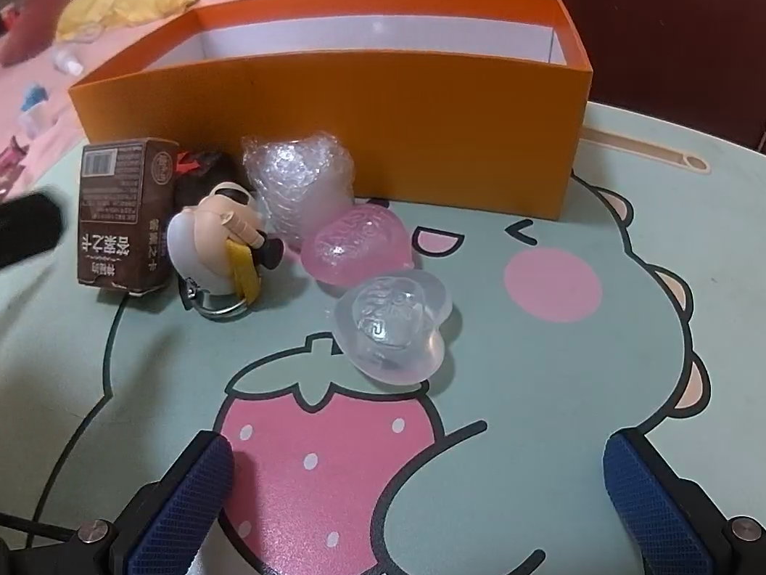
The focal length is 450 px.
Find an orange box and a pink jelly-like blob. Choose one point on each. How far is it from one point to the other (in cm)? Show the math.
Orange box: pixel (455, 96), depth ≈ 14.0 cm
Pink jelly-like blob: pixel (363, 243), depth ≈ 14.8 cm
Difference across the image ≈ 5.9 cm
Depth difference = 14.8 - 14.0 = 0.8 cm
Straight-line distance = sqrt(difference across the image^2 + depth difference^2) = sqrt(5.9^2 + 0.8^2) = 6.0 cm
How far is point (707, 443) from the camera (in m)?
0.114
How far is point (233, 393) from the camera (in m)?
0.128
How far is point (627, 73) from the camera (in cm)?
74.6
